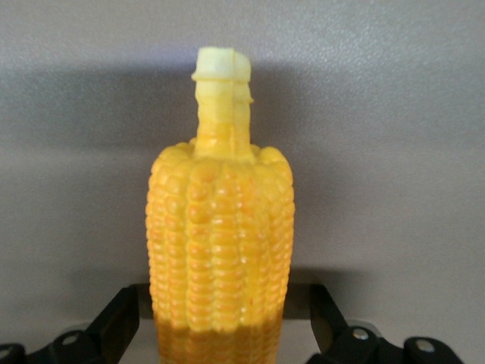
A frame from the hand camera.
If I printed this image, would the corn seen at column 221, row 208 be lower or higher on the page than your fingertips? higher
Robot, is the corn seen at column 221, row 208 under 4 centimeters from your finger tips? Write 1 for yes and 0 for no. 0
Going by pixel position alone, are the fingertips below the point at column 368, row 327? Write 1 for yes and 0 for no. 0
